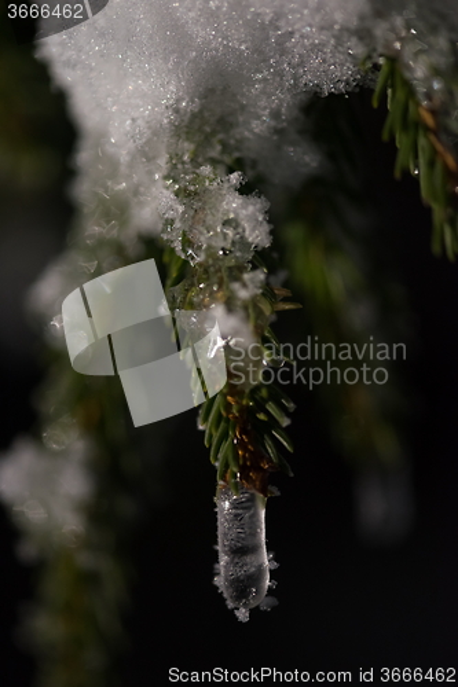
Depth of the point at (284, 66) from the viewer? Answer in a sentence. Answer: The point at (284, 66) has a depth from the camera of 20cm.
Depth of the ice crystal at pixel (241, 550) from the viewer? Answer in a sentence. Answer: The ice crystal at pixel (241, 550) has a depth from the camera of 20cm.
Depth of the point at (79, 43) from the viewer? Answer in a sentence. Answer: The point at (79, 43) has a depth from the camera of 20cm.
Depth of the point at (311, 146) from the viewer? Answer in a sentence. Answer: The point at (311, 146) has a depth from the camera of 20cm.
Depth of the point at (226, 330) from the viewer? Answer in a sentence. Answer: The point at (226, 330) has a depth from the camera of 18cm.
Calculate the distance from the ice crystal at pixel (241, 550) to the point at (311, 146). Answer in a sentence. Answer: As the crow flies, the ice crystal at pixel (241, 550) to the point at (311, 146) is 10cm.
